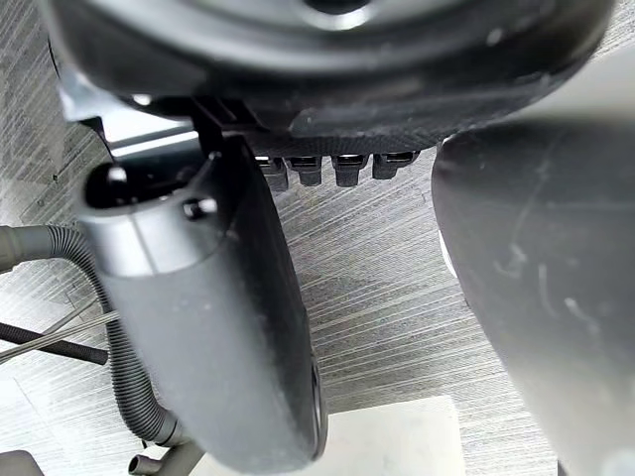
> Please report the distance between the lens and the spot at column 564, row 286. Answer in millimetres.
126 millimetres
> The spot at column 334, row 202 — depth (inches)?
25.5 inches
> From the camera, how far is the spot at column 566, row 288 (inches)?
5.0 inches
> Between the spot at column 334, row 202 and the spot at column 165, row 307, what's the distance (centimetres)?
61.2 centimetres
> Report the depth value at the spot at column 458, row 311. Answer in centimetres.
62.6 centimetres
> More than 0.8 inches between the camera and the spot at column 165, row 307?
yes
